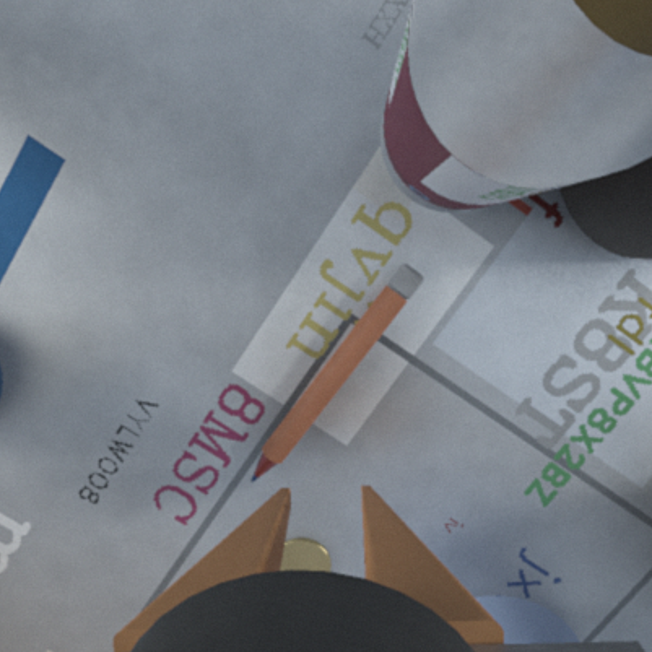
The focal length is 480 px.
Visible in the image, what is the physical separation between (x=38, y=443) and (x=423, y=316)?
0.469 feet

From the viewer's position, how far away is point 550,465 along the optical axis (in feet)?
0.546

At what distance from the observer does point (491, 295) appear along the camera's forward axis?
15.7 cm

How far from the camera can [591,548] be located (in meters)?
0.171

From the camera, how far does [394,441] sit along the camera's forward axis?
0.549ft

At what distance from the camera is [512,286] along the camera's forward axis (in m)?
0.156

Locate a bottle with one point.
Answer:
(556, 23)

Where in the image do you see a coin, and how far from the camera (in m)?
[304, 555], 0.174 m

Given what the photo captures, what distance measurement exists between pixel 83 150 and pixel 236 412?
9.7cm

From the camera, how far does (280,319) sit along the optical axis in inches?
6.38

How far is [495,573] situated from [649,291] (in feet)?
0.374

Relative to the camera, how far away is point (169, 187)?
15.7 centimetres

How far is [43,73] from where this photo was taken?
153 millimetres

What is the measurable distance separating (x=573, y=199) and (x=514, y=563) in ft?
0.426

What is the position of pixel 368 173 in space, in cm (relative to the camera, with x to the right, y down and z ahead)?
(1.3, -4.8, 15.3)

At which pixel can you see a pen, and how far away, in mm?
(339,368), 155 mm

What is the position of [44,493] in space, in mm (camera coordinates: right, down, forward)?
(-102, 61, 177)
